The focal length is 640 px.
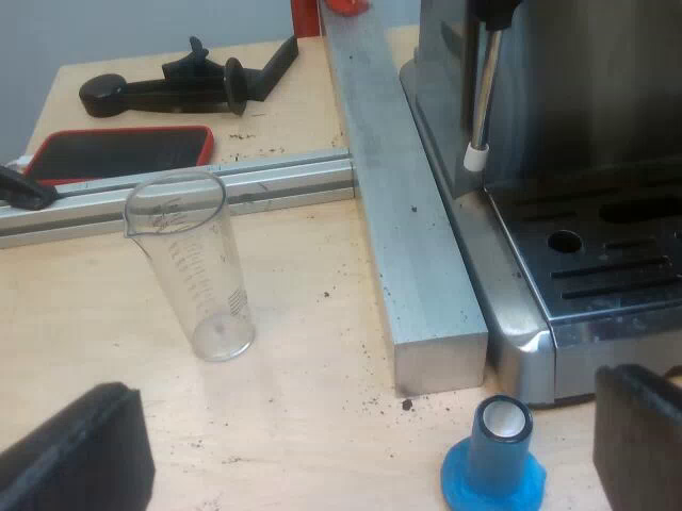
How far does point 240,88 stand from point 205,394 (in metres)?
0.318

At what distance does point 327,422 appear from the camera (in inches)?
14.51

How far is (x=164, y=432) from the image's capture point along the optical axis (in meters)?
0.372

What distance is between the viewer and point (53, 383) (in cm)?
40.2

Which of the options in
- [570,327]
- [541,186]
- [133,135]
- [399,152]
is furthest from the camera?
[133,135]

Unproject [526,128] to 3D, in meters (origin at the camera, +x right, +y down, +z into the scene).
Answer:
(0.106, -0.086, 0.387)

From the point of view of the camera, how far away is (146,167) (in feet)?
1.730

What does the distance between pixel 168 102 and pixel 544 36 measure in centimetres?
37.3

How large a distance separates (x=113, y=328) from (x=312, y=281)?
135 mm

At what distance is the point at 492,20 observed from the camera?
327 mm

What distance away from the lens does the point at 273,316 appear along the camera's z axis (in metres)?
0.426

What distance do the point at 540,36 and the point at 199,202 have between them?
0.672 ft

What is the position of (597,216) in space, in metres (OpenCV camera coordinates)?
(0.148, -0.033, 0.388)

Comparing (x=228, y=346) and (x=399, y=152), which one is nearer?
(x=228, y=346)

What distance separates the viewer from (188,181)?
0.357 meters

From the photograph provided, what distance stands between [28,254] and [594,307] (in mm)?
396

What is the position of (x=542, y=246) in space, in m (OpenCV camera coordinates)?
(0.112, -0.015, 0.374)

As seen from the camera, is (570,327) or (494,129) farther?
(494,129)

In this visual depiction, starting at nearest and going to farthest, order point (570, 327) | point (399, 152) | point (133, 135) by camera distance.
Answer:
point (570, 327)
point (399, 152)
point (133, 135)

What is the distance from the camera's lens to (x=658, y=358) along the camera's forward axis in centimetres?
34.6

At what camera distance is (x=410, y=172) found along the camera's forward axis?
17.43 inches

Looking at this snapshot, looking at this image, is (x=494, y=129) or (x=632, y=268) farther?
(x=494, y=129)

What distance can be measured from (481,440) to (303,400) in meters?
0.126
